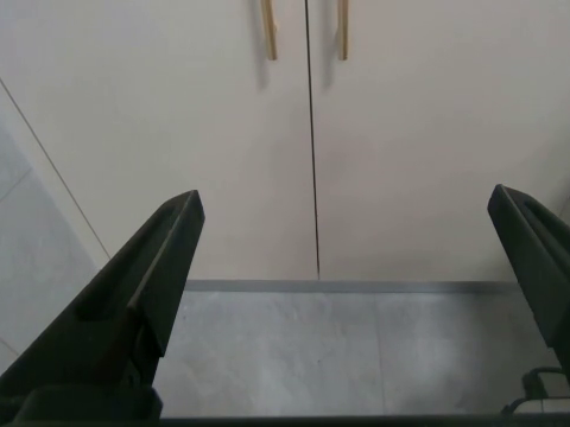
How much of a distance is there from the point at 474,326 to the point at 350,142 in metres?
0.500

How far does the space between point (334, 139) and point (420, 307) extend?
1.521 feet

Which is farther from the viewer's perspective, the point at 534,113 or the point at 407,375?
the point at 407,375

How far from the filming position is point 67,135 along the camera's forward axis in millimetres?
556

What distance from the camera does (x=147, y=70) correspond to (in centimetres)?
47.6

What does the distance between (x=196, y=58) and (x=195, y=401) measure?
57.3 centimetres

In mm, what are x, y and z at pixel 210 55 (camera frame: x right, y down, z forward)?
(-85, -184, 455)

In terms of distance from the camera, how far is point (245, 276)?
74.5 centimetres

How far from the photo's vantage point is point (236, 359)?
2.439ft

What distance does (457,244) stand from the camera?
635 mm

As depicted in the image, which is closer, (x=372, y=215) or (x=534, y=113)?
(x=534, y=113)

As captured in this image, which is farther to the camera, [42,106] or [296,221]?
[296,221]

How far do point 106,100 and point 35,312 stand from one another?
0.362m

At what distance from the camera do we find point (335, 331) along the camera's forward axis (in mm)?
771

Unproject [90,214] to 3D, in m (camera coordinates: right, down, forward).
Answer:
(-0.320, 0.001, 0.662)

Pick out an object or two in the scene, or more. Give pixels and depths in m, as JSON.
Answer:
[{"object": "cabinet doors", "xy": [417, 141], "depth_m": 0.506}, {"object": "floor", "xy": [333, 344], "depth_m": 0.751}]

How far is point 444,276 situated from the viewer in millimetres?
696

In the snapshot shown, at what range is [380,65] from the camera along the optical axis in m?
0.441
